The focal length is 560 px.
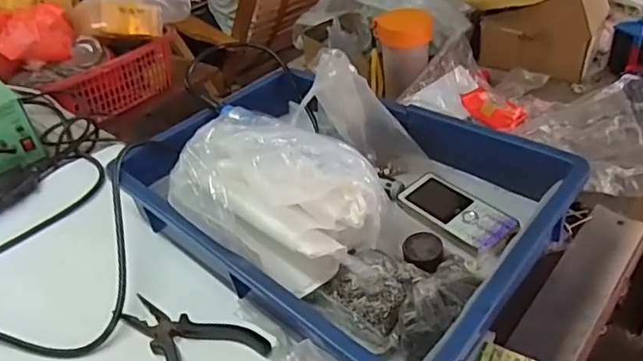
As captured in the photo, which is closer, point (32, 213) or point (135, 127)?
point (32, 213)

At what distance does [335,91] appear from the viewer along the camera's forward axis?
22.84 inches

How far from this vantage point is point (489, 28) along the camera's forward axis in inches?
34.33

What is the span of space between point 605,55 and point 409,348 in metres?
0.67

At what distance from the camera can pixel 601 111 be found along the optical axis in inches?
27.85

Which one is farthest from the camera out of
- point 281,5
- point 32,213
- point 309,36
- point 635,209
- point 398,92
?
point 281,5

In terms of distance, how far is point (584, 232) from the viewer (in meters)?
0.57

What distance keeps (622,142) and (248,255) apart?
18.23 inches

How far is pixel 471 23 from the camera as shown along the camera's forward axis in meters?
0.87

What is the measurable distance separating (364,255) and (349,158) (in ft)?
0.31

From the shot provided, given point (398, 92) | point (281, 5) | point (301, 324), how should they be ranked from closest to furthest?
point (301, 324) < point (398, 92) < point (281, 5)

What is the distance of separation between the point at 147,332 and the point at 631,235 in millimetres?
487

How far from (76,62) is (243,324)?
0.68m

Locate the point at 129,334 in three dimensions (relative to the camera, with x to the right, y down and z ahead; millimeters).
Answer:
(-177, 142, 538)

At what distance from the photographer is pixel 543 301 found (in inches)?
20.15

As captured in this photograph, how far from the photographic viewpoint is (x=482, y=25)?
88.3 centimetres

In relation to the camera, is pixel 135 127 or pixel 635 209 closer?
pixel 635 209

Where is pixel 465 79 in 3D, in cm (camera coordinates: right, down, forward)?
(20.2, -14.2, 76.9)

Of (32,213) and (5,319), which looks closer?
(5,319)

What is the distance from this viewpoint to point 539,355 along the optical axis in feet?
1.55

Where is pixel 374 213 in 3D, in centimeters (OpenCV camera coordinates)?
(4.9, 2.9, 51.4)

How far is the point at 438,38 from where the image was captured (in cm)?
88.1

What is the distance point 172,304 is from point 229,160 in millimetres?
153
